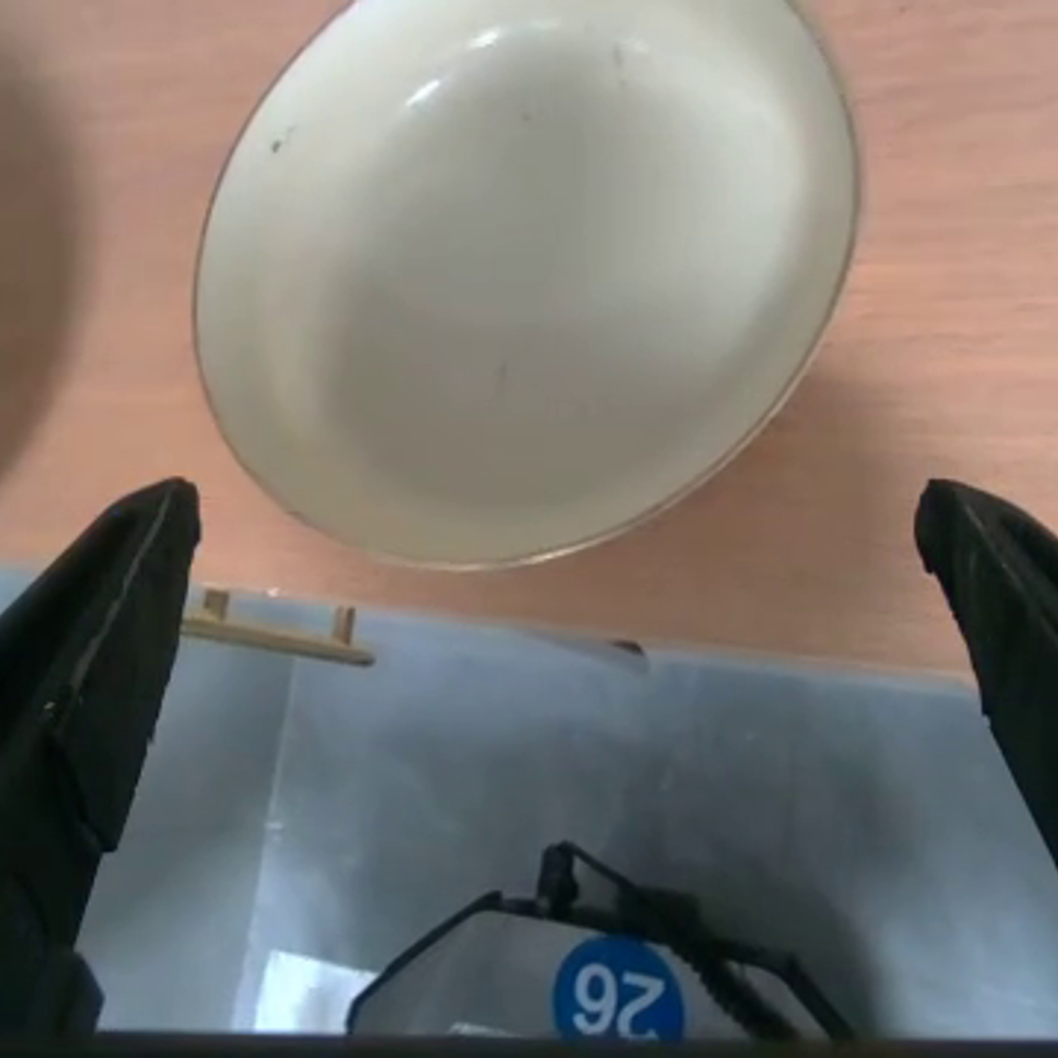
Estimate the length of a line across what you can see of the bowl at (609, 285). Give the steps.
Actual span ≈ 13.6 cm
Opposite edges: (198, 285), (841, 285)
Span in the image = 841 - 198 = 643 px
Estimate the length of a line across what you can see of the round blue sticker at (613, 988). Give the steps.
Actual span ≈ 9.1 cm
Opposite edges: (553, 988), (677, 988)
Span in the image = 677 - 553 = 124 px
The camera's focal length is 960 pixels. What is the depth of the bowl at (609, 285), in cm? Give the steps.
Depth = focal length × actual span / span in the image = 960 × 13.6 / 643 = 20.3 cm
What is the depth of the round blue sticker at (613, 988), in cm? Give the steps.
Depth = focal length × actual span / span in the image = 960 × 9.1 / 124 = 70.5 cm
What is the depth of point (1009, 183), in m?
0.187
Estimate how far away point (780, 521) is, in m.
0.193
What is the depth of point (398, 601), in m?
0.224
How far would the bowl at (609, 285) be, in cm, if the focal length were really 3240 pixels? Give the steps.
Depth = focal length × actual span / span in the image = 3240 × 13.6 / 643 = 68.5 cm
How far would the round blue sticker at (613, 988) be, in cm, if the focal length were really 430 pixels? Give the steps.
Depth = focal length × actual span / span in the image = 430 × 9.1 / 124 = 31.6 cm
